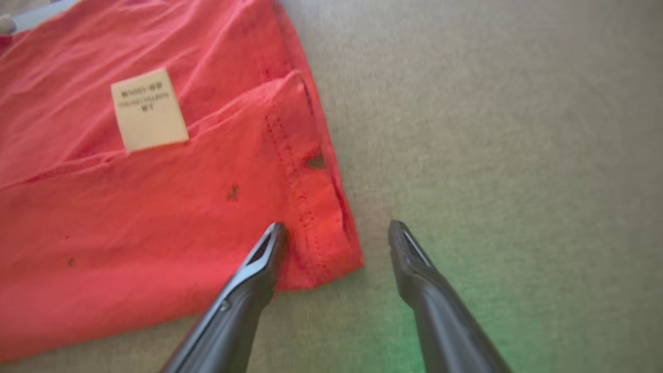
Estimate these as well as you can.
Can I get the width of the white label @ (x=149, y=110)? approximately 29 millimetres
